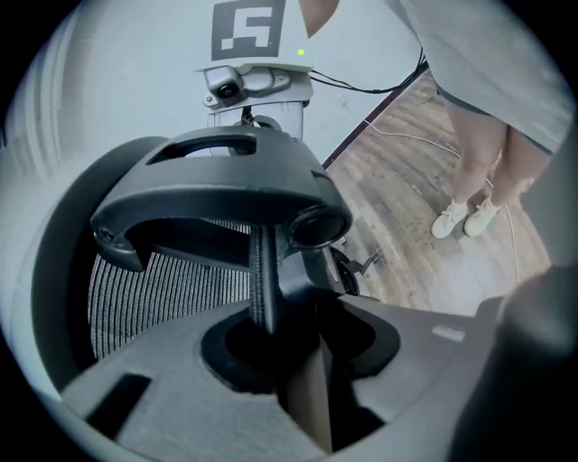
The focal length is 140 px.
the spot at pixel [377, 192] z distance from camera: 92.6 cm
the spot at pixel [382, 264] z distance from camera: 79.9 cm
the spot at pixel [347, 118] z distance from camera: 101.0 cm
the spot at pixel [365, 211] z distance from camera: 98.8 cm
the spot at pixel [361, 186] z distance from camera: 105.3 cm
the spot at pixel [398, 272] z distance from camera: 70.2 cm
